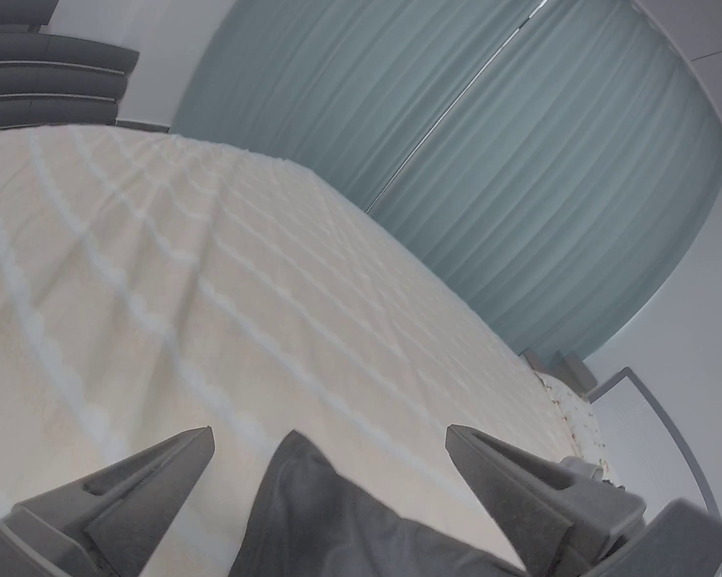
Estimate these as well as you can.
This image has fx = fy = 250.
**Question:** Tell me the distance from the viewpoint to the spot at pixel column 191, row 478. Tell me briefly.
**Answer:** It's 6.4 cm away.

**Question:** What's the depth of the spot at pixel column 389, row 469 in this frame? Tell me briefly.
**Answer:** It's 19.8 cm away.

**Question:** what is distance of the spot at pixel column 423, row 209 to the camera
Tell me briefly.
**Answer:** The camera is 134.5 cm from the spot at pixel column 423, row 209.

